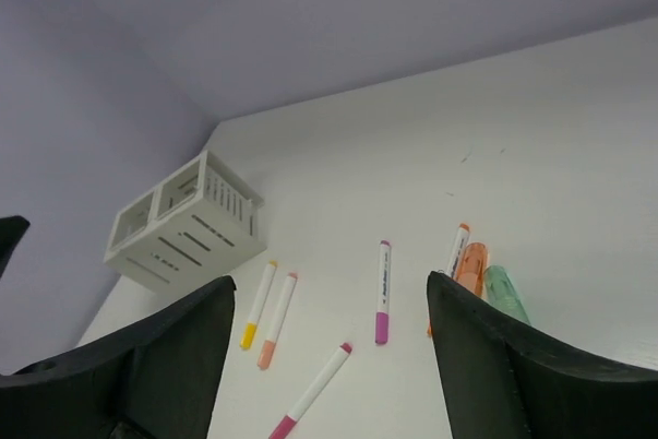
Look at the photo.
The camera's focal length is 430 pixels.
Explaining to a person looking back at the camera: is the magenta-ended pen at (311, 394) on their right or left relative to the stubby orange marker at (473, 269)?
Answer:
Right.
If the mint marker at (503, 294) is tapped gently on its left side as the camera sees it, so it shifts a bit, are the yellow-ended pen at (258, 304) and the mint marker at (503, 294) closer together or further apart afterwards?
Answer:
Further apart.
After mirroring the image left-to-right, would the mint marker at (503, 294) sit to the left or right of the peach-ended pen at (278, 320)?
Answer:
Left.
Reading the picture downward from its upper edge, which comes last, the peach-ended pen at (278, 320) or the magenta-ended pen at (311, 394)?
Answer:
The magenta-ended pen.
Quick one: tapping the magenta-ended pen at (311, 394) to move it nearer the stubby orange marker at (473, 269). right or left side, as seen in the image?
Answer:
Left.
